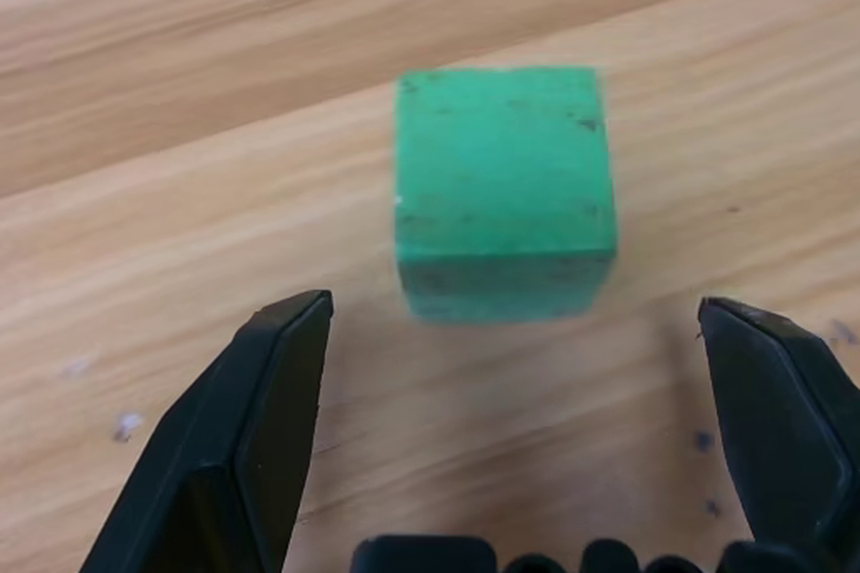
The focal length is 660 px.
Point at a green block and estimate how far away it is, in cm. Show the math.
Pixel: (502, 205)
Edges: (395, 198), (612, 191)
Size in the image = sqrt((612 - 395)^2 + (198 - 191)^2) = 217 px
Real size: about 3.8 cm
Distance from the camera = focal length * real size / size in the image = 660 * 3.8 / 217 = 11.6 cm
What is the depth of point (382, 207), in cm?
16.7
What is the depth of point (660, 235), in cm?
16.2
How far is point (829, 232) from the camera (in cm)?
16.1
